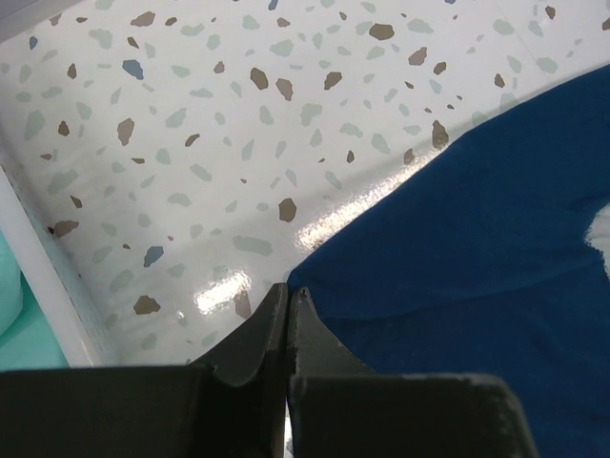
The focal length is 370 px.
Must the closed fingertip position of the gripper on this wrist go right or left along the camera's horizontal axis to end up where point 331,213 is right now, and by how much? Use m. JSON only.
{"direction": "right", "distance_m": 0.024}

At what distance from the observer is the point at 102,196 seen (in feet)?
0.951

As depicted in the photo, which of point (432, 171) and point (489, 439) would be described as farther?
point (432, 171)

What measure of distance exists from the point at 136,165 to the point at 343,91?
0.585 feet

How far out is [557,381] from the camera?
289 millimetres

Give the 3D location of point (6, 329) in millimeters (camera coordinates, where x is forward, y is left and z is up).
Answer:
(217, 180, -57)

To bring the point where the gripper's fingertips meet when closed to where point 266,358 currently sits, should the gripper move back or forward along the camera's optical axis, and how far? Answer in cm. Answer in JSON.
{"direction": "back", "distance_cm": 6.9}

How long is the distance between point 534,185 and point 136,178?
321mm

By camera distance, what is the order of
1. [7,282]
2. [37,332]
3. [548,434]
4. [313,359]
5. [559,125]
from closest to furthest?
[313,359] < [7,282] < [37,332] < [548,434] < [559,125]

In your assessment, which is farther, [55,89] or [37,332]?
[55,89]

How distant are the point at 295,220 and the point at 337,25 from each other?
17.2 cm

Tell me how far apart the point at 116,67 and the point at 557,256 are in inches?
15.38

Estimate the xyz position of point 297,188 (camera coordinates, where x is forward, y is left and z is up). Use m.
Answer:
(0.297, 0.011, 0.035)

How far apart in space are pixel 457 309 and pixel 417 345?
0.141 ft

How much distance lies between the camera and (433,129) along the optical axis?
308 millimetres

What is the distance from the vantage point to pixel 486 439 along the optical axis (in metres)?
0.030

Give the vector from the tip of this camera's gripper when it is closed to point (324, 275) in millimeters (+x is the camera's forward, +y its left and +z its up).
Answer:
(137, -18, -9)

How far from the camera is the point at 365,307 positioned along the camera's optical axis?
292mm

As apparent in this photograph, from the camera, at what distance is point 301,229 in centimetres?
29.4

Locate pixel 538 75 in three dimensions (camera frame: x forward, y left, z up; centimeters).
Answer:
(31.7, -19.6, 13.5)

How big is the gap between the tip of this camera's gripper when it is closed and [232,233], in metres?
0.155

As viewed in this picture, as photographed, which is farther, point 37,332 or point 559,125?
point 559,125

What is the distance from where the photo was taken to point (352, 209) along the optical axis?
0.976 feet

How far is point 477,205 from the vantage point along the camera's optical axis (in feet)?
0.980

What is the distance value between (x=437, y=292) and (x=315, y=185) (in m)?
0.128

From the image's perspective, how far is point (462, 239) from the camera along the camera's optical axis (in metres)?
0.295

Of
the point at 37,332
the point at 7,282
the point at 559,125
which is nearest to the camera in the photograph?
the point at 7,282
